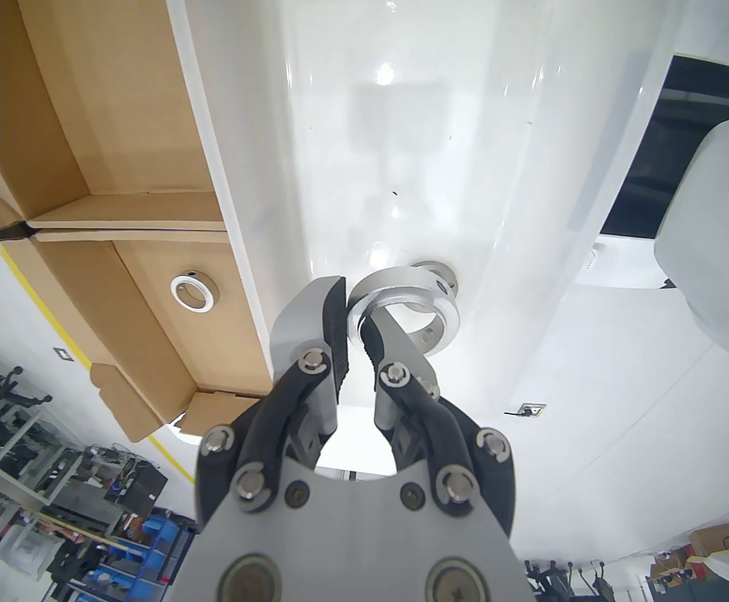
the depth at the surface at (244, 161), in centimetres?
16.1cm

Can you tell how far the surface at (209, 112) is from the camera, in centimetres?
12.5cm

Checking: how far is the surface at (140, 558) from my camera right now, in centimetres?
352.0cm

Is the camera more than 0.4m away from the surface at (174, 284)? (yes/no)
no

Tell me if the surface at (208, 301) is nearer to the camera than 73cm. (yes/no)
yes

